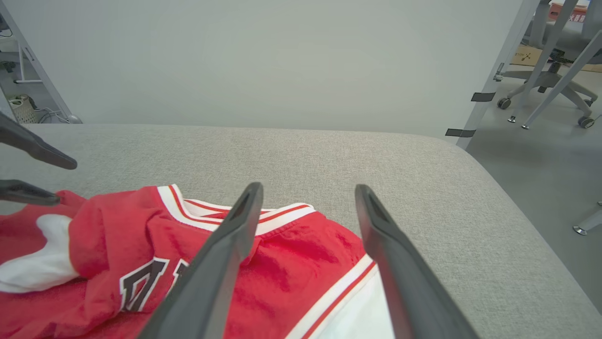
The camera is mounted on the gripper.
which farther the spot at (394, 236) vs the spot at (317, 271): spot at (317, 271)
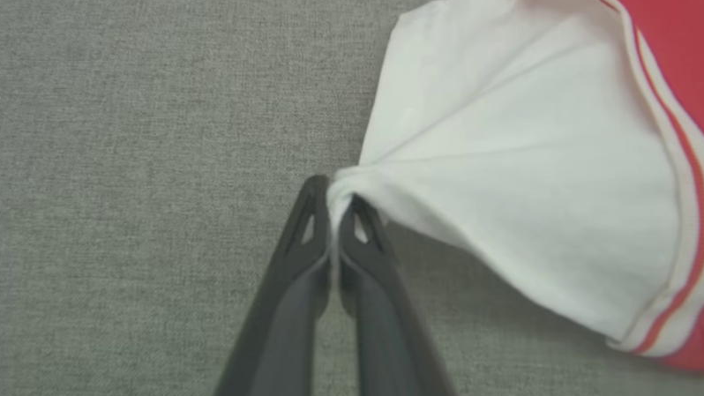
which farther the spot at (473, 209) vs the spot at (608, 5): spot at (608, 5)
